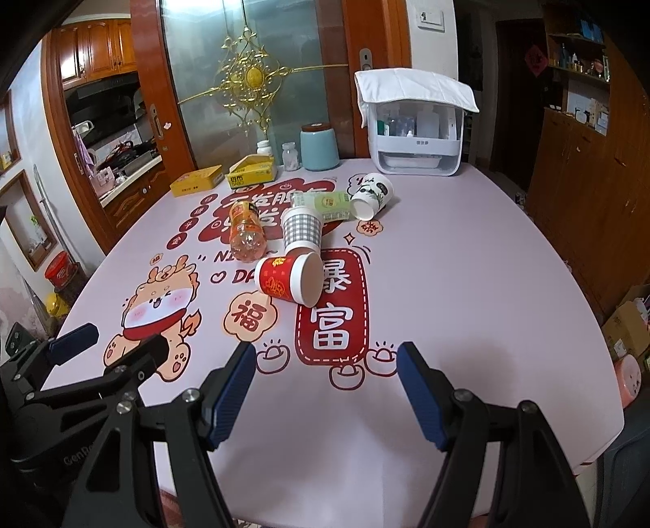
Q1. Which would the camera see as farther away: the surface at column 519, row 264 or the surface at column 199, row 230? Reply in plain English.
A1. Between the surface at column 199, row 230 and the surface at column 519, row 264, the one that lies farther from the camera is the surface at column 199, row 230.

Q2. Which is nearest the camera out of the surface at column 417, row 372 and the surface at column 296, row 480? Reply in plain English.
A2. Of the surface at column 417, row 372 and the surface at column 296, row 480, the shallower in depth is the surface at column 417, row 372.

Q3. I'd like to know the distance between the surface at column 222, row 206 and the surface at column 439, row 200. Give it in millimeters. No need to be exact. Reply in plain English.
A3. The direct distance between the surface at column 222, row 206 and the surface at column 439, row 200 works out to 543 mm.

Q4. How much distance separates the camera from the surface at column 222, row 206? Give it in millimeters. No need to be exact. Reply in plain English.
A4. The depth of the surface at column 222, row 206 is 599 mm.

Q5. What is the distance between the camera and the surface at column 283, row 309? Give it in millimeters. No need to be exact. Reply in plain English.
A5. From the lens, the surface at column 283, row 309 is about 340 mm away.

Q6. How far from the camera would you say the surface at column 439, row 200 is? Give it in millimeters. No need to be exact. Reply in plain English.
A6. In camera coordinates, the surface at column 439, row 200 has a depth of 515 mm.

